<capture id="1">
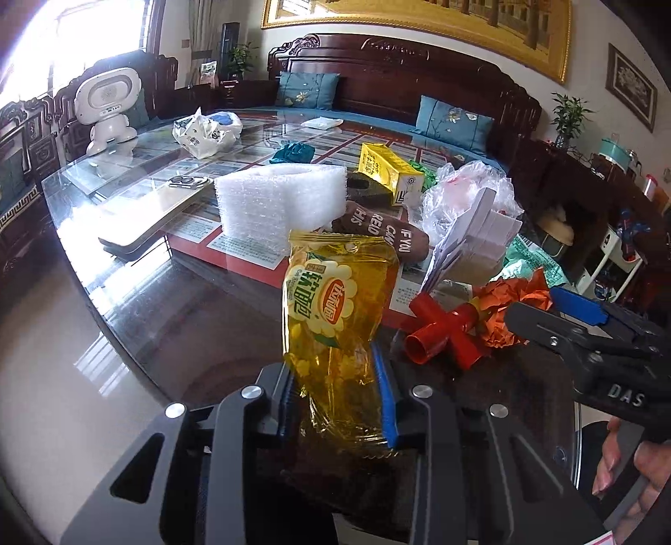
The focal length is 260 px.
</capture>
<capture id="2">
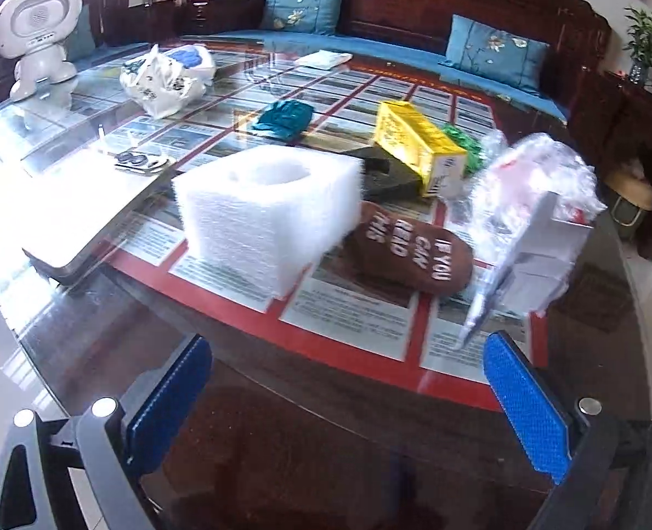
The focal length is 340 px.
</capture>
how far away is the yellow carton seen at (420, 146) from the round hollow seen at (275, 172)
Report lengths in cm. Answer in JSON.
{"value_cm": 14.8}
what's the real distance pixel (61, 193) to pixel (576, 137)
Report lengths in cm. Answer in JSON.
{"value_cm": 144.7}
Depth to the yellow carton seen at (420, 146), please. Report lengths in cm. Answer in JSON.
{"value_cm": 27.1}
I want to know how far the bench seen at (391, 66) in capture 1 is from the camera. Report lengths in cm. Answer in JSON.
{"value_cm": 131.6}
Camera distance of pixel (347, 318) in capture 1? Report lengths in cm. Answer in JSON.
{"value_cm": 10.7}
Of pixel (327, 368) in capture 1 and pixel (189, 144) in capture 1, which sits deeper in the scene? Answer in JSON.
{"value": "pixel (189, 144) in capture 1"}
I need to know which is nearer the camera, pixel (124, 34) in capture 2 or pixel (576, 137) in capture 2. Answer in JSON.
{"value": "pixel (576, 137) in capture 2"}
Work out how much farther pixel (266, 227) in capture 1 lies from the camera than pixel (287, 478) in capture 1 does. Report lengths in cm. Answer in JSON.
{"value_cm": 8.5}
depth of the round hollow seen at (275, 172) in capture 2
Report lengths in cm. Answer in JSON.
{"value_cm": 18.7}
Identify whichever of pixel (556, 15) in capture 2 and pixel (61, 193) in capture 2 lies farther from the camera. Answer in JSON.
{"value": "pixel (556, 15) in capture 2"}
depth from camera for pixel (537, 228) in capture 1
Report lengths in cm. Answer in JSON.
{"value_cm": 118.2}
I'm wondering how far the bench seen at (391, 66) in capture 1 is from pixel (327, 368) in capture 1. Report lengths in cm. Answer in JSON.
{"value_cm": 199.1}
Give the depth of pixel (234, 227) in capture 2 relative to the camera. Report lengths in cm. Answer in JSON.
{"value_cm": 16.8}
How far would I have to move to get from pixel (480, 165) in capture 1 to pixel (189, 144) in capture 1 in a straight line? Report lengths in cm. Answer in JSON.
{"value_cm": 45.2}
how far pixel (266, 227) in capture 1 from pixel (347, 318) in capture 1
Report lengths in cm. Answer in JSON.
{"value_cm": 10.8}
